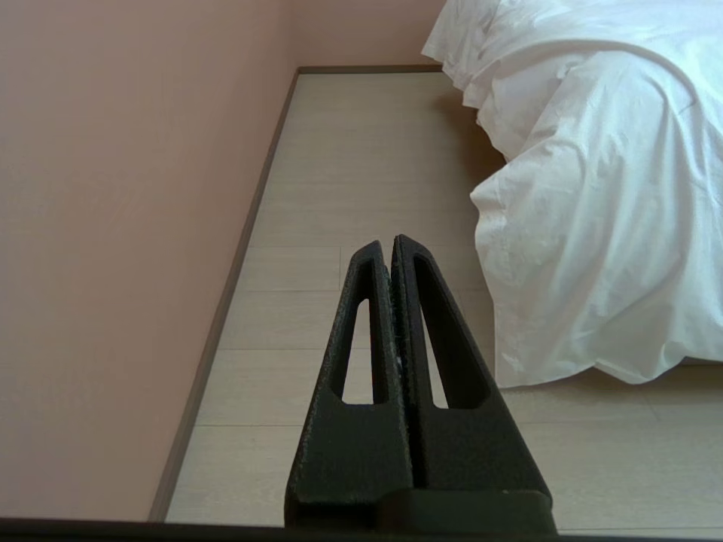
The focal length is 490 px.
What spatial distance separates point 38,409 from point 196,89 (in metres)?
0.71

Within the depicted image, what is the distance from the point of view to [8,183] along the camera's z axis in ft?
1.43

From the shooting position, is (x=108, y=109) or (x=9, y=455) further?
(x=108, y=109)

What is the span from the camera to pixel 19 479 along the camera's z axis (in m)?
0.45

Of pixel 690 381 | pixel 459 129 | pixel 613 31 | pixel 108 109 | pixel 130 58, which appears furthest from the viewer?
pixel 459 129

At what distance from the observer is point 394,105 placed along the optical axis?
2.39 meters

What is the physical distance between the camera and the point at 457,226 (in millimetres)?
1488

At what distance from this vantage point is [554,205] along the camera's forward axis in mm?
743

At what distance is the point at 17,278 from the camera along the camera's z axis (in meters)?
0.45

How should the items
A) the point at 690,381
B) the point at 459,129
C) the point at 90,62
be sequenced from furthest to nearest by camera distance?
1. the point at 459,129
2. the point at 690,381
3. the point at 90,62

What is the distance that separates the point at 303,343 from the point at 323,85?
1975 millimetres

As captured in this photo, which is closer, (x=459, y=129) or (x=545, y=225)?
(x=545, y=225)

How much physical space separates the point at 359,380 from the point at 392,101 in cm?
182.9

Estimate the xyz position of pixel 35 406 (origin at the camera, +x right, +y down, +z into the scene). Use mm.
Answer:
(-322, 134, 472)

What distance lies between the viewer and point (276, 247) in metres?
1.40

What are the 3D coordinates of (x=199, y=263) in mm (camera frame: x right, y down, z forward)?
(-332, -16, 1007)

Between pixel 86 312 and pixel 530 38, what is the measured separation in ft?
3.10

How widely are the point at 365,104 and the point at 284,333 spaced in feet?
5.34

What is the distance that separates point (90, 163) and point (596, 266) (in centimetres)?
71.3

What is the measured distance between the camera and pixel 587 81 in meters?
0.78

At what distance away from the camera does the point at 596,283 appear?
2.509 ft

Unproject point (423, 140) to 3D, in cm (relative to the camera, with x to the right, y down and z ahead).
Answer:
(25.5, -53.7, 204.5)

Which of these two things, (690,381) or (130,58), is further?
(690,381)
